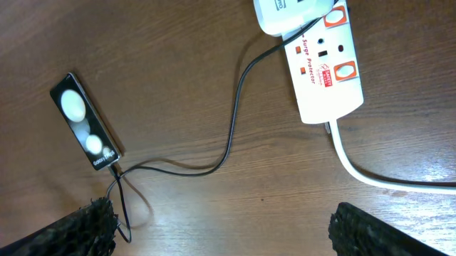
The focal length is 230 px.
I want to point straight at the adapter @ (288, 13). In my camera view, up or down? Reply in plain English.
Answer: In my own camera frame, to point at the adapter @ (288, 13) I have to go up.
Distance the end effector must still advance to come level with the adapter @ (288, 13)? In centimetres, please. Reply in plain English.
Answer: Only counting the approach direction, the adapter @ (288, 13) is forward of the fingertip plane by 16.2 centimetres.
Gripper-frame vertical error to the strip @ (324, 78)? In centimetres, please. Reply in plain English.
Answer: The tool-frame vertical offset from the gripper line to the strip @ (324, 78) comes out to 1.7 centimetres up.
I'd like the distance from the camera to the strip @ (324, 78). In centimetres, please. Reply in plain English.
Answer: The strip @ (324, 78) is at a depth of 24.1 centimetres.
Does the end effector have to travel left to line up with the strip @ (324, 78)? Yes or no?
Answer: no
